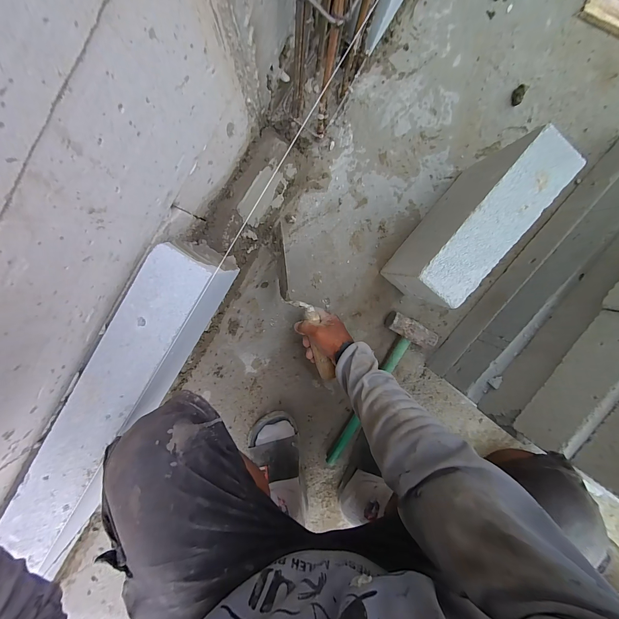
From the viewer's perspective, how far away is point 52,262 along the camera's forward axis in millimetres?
247

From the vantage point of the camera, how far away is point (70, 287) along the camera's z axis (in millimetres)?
288

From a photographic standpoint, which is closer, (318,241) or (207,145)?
(207,145)

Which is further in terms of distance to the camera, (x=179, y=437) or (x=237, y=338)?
(x=237, y=338)

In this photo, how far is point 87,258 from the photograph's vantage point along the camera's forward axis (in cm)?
28.5

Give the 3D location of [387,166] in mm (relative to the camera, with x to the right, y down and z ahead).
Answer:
(152, -280, 570)

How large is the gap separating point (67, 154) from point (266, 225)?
1.183ft

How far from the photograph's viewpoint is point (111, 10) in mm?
174

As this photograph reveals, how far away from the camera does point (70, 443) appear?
1.262 ft

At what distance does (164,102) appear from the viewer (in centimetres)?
25.9

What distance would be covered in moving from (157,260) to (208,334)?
253 millimetres

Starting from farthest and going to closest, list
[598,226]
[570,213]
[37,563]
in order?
[570,213] > [598,226] > [37,563]

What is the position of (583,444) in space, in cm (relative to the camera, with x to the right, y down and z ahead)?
(31.3, 15.4, 33.3)

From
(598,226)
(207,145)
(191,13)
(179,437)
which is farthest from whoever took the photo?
(598,226)

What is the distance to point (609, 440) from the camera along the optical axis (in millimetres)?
318

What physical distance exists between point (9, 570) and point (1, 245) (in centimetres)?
24.3

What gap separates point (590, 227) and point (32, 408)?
2.872ft

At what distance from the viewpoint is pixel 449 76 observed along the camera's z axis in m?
0.55

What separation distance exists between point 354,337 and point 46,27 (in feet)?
1.83

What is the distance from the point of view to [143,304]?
36.1cm

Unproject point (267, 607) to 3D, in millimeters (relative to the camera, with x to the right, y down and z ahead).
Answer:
(-37, 266, 259)

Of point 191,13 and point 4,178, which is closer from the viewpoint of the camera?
point 4,178

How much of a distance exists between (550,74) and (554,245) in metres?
0.33
